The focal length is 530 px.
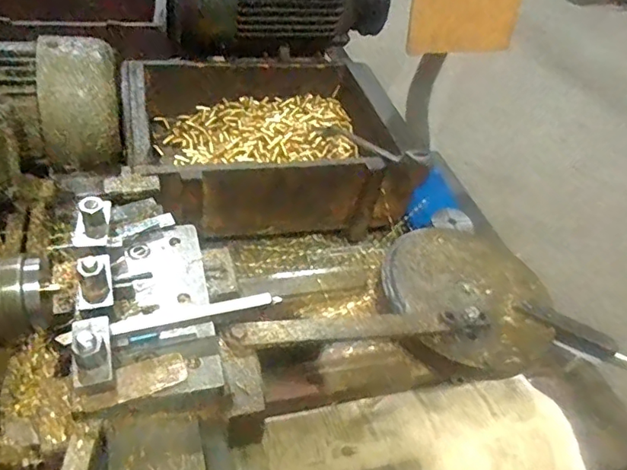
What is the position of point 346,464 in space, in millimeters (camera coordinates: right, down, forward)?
(33, 234, 540)

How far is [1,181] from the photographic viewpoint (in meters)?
0.596

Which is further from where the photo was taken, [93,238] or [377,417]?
[377,417]

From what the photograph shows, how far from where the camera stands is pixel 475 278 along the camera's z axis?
612 millimetres

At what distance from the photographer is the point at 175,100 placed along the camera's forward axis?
3.053ft

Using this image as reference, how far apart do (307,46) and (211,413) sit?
28.22 inches

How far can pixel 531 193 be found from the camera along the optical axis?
8.352 feet

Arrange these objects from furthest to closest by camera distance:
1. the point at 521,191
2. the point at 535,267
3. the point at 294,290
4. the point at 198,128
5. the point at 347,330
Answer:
the point at 521,191, the point at 535,267, the point at 198,128, the point at 294,290, the point at 347,330

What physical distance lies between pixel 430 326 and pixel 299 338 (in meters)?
0.135

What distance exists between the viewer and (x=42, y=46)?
61.6cm

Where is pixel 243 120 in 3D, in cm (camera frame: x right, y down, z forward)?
(-12.0, -19.5, 88.9)

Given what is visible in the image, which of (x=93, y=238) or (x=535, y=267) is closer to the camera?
(x=93, y=238)

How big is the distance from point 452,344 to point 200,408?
0.851ft

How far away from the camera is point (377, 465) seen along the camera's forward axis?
0.543 metres

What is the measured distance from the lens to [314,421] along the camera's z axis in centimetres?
57.5

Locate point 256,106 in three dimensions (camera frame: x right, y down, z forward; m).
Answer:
(-0.102, -0.231, 0.940)

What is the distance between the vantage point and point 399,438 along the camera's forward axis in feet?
1.858

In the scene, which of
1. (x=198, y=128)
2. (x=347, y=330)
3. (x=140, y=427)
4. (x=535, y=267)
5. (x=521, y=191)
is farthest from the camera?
(x=521, y=191)

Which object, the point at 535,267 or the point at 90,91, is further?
the point at 535,267

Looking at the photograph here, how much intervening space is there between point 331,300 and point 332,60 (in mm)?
538

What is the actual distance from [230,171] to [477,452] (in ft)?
1.458

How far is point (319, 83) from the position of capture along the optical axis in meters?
0.984

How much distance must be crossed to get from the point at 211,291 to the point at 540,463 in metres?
0.403
